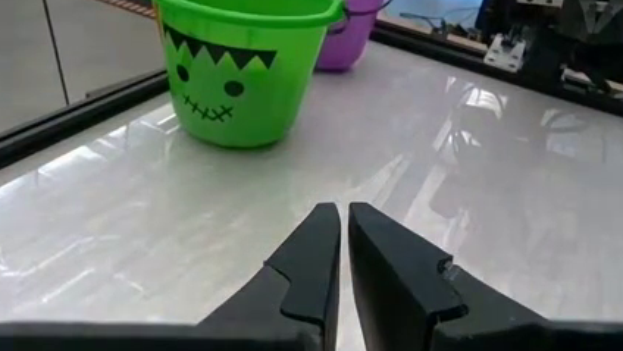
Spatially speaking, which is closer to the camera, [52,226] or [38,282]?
[38,282]

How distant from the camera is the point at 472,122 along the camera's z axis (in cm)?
55.3

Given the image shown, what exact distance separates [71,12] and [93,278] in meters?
3.347

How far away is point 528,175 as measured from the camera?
47.3cm

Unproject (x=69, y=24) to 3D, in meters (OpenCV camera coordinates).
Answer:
(-1.534, -0.959, 2.918)

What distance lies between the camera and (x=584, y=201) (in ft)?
1.476

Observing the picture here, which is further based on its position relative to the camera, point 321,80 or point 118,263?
point 321,80

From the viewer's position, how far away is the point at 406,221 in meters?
0.385

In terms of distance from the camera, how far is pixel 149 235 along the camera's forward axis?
12.79 inches

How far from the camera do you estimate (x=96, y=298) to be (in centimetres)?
27.7

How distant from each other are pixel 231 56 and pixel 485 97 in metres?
0.394

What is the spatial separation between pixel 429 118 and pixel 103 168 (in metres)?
0.352

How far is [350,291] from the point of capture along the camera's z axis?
315 millimetres

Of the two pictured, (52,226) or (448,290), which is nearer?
(448,290)

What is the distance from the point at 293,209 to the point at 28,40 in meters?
2.873

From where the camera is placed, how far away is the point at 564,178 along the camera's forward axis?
1.579 ft

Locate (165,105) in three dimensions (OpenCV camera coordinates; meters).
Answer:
(-0.149, -0.072, 0.478)

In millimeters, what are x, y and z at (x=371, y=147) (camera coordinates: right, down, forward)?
(58, -28, 473)

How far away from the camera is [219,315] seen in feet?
0.198

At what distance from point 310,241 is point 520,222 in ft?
1.213

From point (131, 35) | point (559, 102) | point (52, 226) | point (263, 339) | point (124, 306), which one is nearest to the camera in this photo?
point (263, 339)

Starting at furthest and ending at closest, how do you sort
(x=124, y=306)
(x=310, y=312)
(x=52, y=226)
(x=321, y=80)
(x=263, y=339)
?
(x=321, y=80) > (x=52, y=226) > (x=124, y=306) > (x=310, y=312) > (x=263, y=339)
